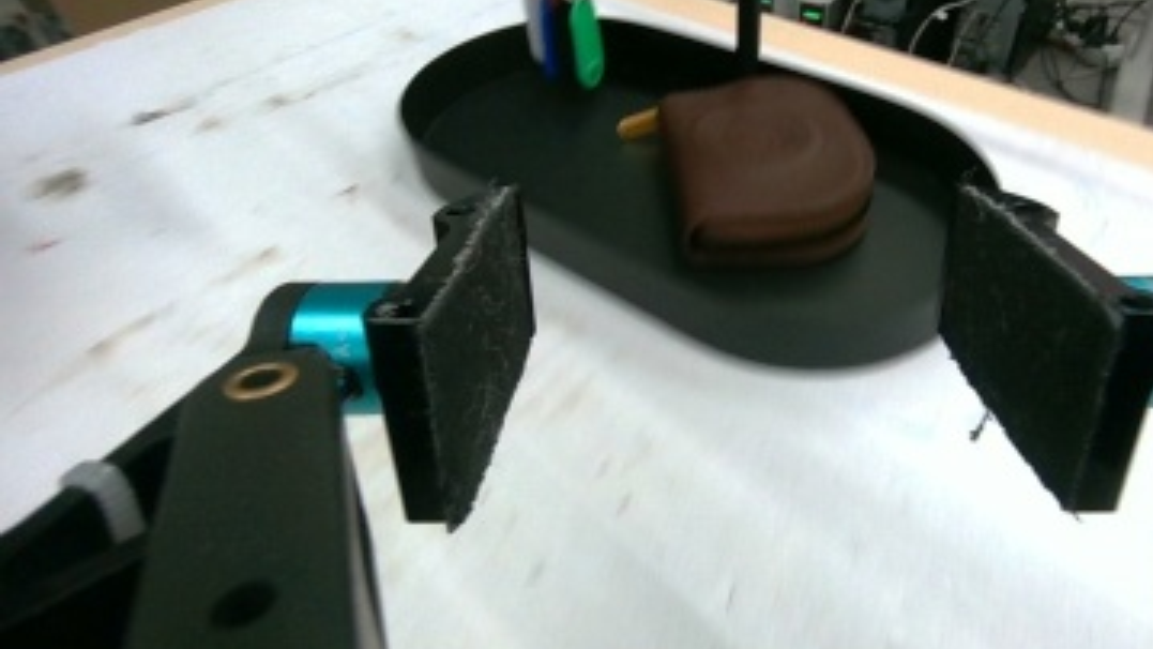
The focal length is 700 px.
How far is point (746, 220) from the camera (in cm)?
27.1
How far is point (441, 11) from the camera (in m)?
0.499
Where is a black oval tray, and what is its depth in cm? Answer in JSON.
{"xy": [502, 126], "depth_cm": 37.6}
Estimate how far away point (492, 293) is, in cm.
9.2
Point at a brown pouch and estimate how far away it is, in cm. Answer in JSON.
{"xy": [769, 146], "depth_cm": 30.0}
